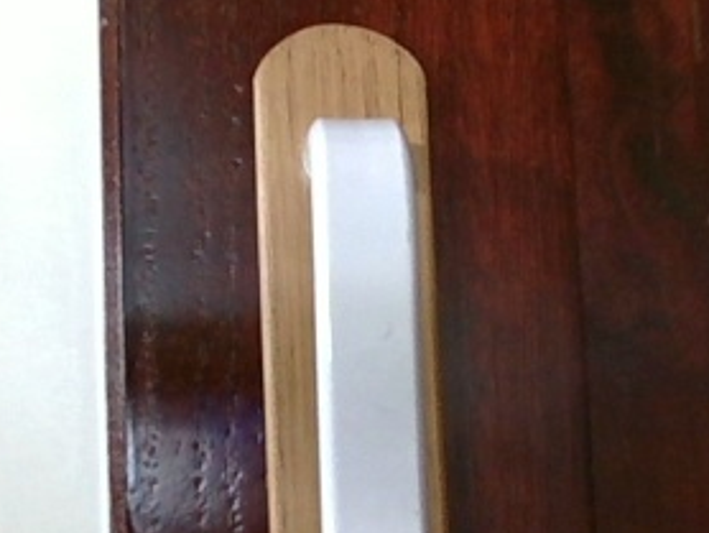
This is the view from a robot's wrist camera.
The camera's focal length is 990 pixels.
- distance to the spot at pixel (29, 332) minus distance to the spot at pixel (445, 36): 7 centimetres
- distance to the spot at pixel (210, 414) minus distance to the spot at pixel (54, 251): -8 centimetres
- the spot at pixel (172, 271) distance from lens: 17 centimetres
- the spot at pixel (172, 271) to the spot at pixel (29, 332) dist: 9 centimetres
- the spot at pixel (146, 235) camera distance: 17 centimetres
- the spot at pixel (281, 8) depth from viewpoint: 18 centimetres
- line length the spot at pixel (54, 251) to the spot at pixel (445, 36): 12 centimetres
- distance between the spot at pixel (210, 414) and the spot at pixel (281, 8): 7 centimetres
